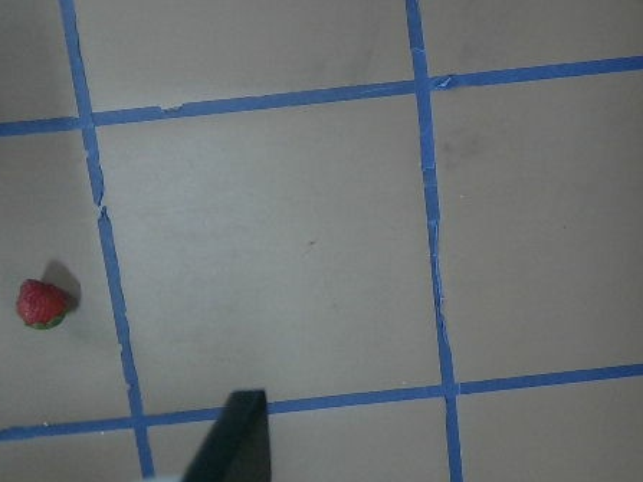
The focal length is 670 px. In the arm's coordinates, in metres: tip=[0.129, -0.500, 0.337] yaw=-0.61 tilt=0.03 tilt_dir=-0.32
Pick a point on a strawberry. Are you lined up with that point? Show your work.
Strawberry: pixel (42, 307)
Going straight down, the gripper lands at: (425, 195)
Gap right in the image ≈ -0.277 m
Gap up in the image ≈ -0.069 m
Image right, in the arm's axes = (cos(yaw), sin(yaw)) = (cos(-0.61), sin(-0.61)) = (0.820, -0.573)
Image up, in the arm's axes = (-sin(yaw), cos(yaw)) = (0.573, 0.820)
Move = gap right × image right + gap up × image up = -0.277 × (0.820, -0.573) + (-0.069) × (0.573, 0.820) = (-0.267, 0.102) m
New position = tip + move = (0.129, -0.500) + (-0.267, 0.102) = (-0.138, -0.398) m
Distance to move = √((-0.267)² + 0.102²) = 0.286 m
Lined up (within 0.02 m)? 0.286 ≥ 0.02, so no
